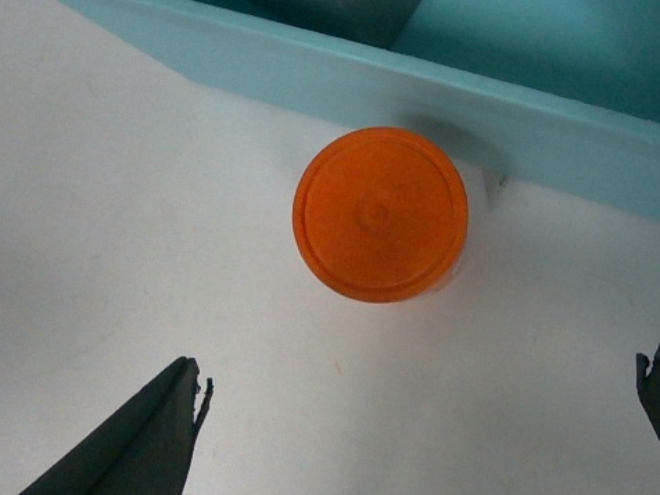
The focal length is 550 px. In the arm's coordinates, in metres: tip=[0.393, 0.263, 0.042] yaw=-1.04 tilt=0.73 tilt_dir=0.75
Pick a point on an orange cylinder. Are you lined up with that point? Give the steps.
Orange cylinder: at (379, 214)
Spot straight below the gripper: (431, 351)
Error right in the image ≈ -0.008 m
Error up in the image ≈ 0.036 m
Image right, in the arm's axes = (cos(yaw), sin(yaw)) = (cos(-1.04), sin(-1.04)) = (0.506, -0.862)
Image up, in the arm's axes = (-sin(yaw), cos(yaw)) = (0.862, 0.506)
Move = error right × image right + error up × image up = -0.008 × (0.506, -0.862) + 0.036 × (0.862, 0.506) = (0.027, 0.025) m
Goal = tip + move = (0.393, 0.263) + (0.027, 0.025) = (0.420, 0.288) m
Distance to move = √(0.027² + 0.025²) = 0.037 m
Lined up (within 0.02 m)? 0.037 ≥ 0.02, so no
